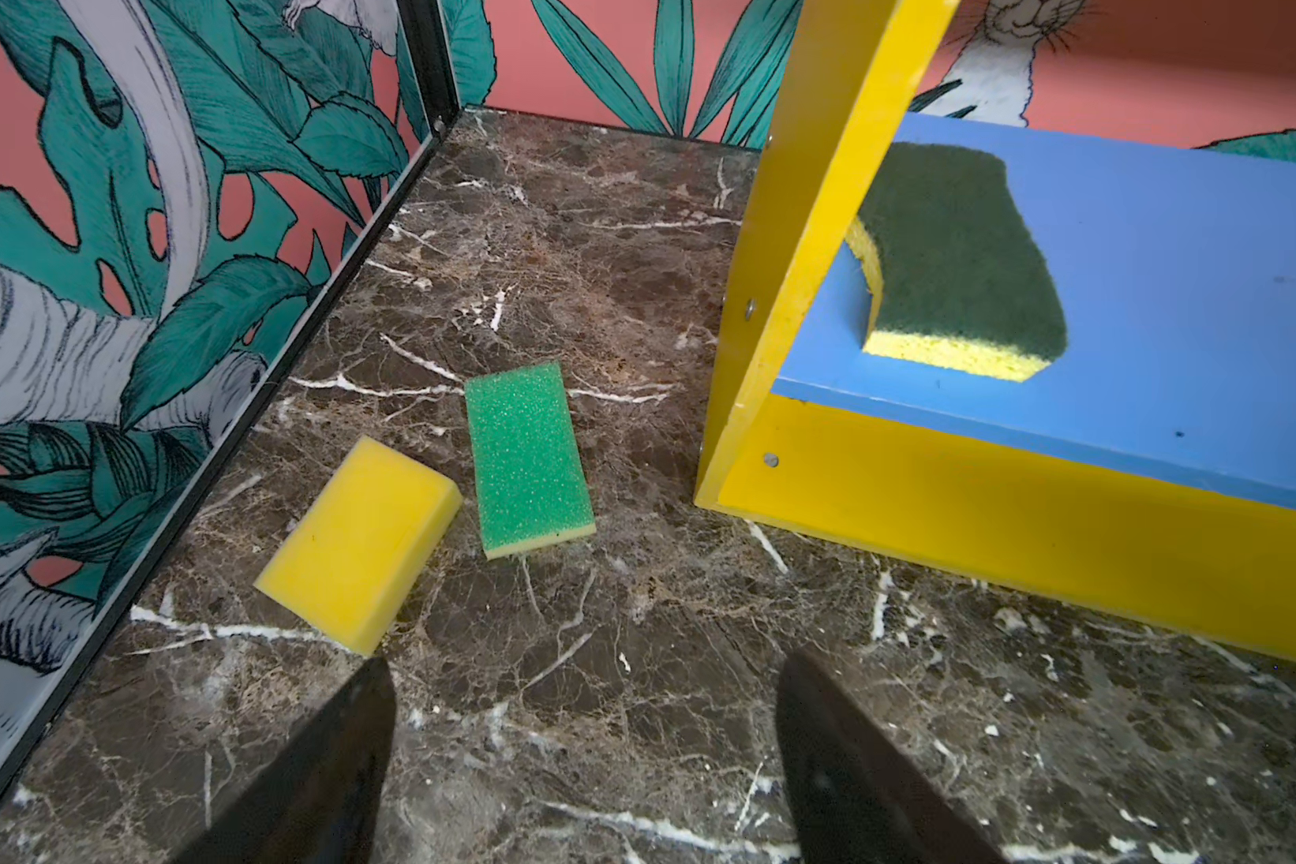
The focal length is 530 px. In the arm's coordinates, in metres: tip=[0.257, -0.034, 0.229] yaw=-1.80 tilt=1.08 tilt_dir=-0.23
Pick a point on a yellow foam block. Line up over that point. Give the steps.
Yellow foam block: pixel (340, 574)
Spot straight below the gripper: (572, 748)
Offset right in the picture ≈ -0.129 m
Offset up in the picture ≈ 0.077 m
Picture right, in the arm's axes = (cos(yaw), sin(yaw)) = (cos(-1.80), sin(-1.80)) = (-0.227, -0.974)
Picture up, in the arm's axes = (-sin(yaw), cos(yaw)) = (0.974, -0.227)
Move = offset right * picture right + offset up * picture up = -0.129 * (-0.227, -0.974) + 0.077 * (0.974, -0.227) = (0.104, 0.108) m
Goal = tip + move = (0.257, -0.034) + (0.104, 0.108) = (0.361, 0.074) m
Distance to move = sqrt(0.104^2 + 0.108^2) = 0.150 m
Lined up before moving (within 0.02 m)? 0.150 >= 0.02, so no
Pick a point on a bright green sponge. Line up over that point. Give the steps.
Bright green sponge: pixel (530, 482)
Spot straight below the gripper: (572, 748)
Offset right in the picture ≈ -0.026 m
Offset up in the picture ≈ 0.130 m
Picture right, in the arm's axes = (cos(yaw), sin(yaw)) = (cos(-1.80), sin(-1.80)) = (-0.227, -0.974)
Picture up, in the arm's axes = (-sin(yaw), cos(yaw)) = (0.974, -0.227)
Move = offset right * picture right + offset up * picture up = -0.026 * (-0.227, -0.974) + 0.130 * (0.974, -0.227) = (0.133, -0.004) m
Goal = tip + move = (0.257, -0.034) + (0.133, -0.004) = (0.390, -0.038) m
Distance to move = sqrt(0.133^2 + (-0.004)^2) = 0.133 m
Lined up before moving (within 0.02 m)? 0.133 >= 0.02, so no
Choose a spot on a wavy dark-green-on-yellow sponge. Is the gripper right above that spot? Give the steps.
Wavy dark-green-on-yellow sponge: pixel (967, 308)
Spot straight below the gripper: (572, 748)
Offset right in the picture ≈ 0.156 m
Offset up in the picture ≈ 0.129 m
Picture right, in the arm's axes = (cos(yaw), sin(yaw)) = (cos(-1.80), sin(-1.80)) = (-0.227, -0.974)
Picture up, in the arm's axes = (-sin(yaw), cos(yaw)) = (0.974, -0.227)
Move = offset right * picture right + offset up * picture up = 0.156 * (-0.227, -0.974) + 0.129 * (0.974, -0.227) = (0.090, -0.181) m
Goal = tip + move = (0.257, -0.034) + (0.090, -0.181) = (0.347, -0.215) m
Distance to move = sqrt(0.090^2 + (-0.181)^2) = 0.202 m
Lined up (within 0.02 m)? 0.202 >= 0.02, so no
